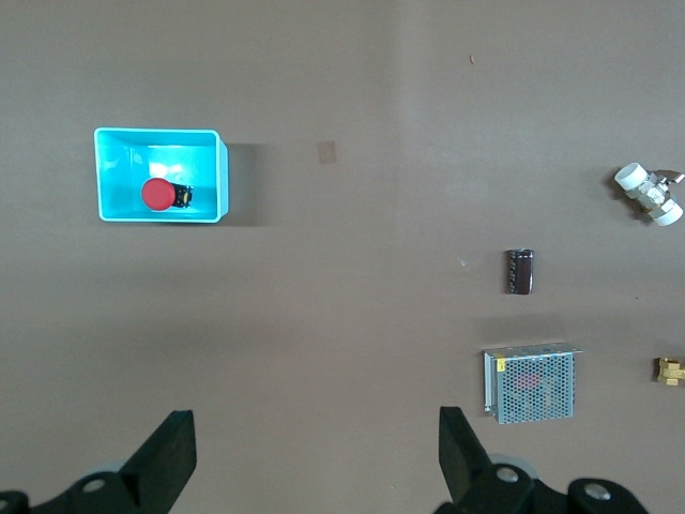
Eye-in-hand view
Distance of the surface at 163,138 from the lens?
Somewhere near 20.5 in.
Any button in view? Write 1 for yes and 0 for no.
1
